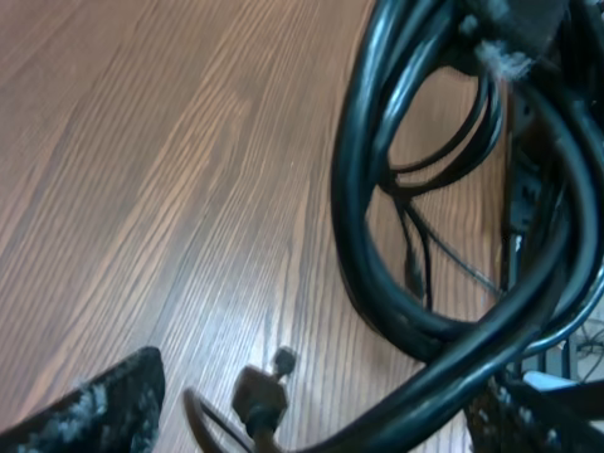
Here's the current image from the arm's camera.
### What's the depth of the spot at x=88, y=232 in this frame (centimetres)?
40.2

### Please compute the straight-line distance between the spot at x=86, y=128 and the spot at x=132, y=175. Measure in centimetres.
8.8

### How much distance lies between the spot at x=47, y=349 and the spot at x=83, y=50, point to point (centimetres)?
36.7

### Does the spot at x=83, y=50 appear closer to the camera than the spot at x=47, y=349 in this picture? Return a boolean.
false

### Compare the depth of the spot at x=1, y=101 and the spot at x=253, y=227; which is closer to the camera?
spot at x=253, y=227

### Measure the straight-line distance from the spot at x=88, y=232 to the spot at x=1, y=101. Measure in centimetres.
21.6

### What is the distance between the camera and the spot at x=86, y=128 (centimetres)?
46.0

